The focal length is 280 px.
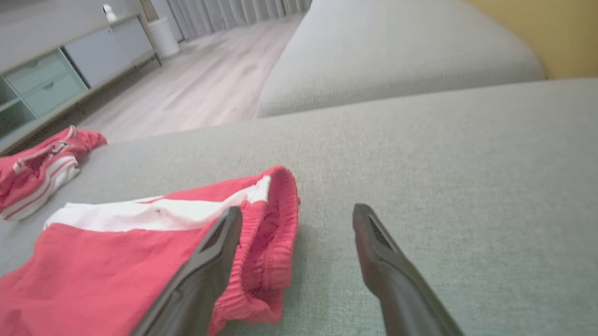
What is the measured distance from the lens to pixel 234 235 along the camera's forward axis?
93 mm

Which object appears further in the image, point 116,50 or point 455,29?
point 116,50

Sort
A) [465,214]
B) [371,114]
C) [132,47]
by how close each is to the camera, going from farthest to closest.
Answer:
[132,47], [371,114], [465,214]

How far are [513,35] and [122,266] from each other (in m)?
0.737

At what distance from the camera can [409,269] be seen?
74 millimetres

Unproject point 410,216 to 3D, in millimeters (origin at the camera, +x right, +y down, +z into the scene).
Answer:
(84, 37, 207)

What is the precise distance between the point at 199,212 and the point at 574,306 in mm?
247

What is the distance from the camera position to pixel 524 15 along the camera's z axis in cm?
57.2

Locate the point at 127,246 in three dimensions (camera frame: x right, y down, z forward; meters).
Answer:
(-0.147, 0.067, 0.227)

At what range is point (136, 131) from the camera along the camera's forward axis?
159.8cm

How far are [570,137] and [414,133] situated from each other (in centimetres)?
13.0

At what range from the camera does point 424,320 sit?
6.0cm

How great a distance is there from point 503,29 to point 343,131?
0.501 meters

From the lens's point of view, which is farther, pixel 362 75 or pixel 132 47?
pixel 132 47

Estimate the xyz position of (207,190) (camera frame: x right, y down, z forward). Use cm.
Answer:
(-8.0, 2.0, 23.9)

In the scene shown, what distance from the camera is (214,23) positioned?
3.649 metres

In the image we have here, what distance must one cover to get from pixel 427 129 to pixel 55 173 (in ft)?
1.675

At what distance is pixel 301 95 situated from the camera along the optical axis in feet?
1.851

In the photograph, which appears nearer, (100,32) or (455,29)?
(455,29)

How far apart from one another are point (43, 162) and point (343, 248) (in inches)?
18.43

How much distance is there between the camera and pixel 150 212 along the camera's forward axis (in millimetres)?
246

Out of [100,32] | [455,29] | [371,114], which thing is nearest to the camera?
[371,114]

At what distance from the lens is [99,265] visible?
223 millimetres
